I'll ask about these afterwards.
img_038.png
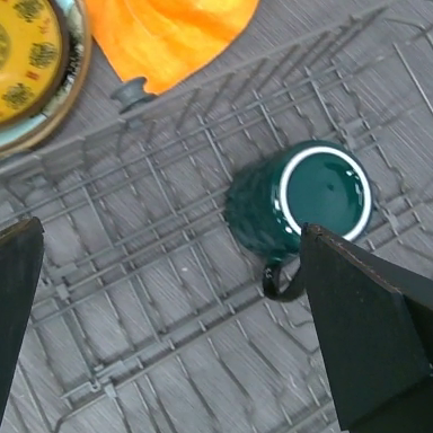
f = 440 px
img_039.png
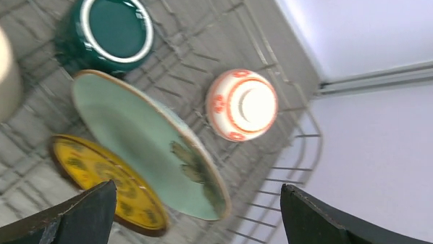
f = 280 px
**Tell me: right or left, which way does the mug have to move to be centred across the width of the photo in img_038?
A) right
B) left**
B

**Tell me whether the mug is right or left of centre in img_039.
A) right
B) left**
B

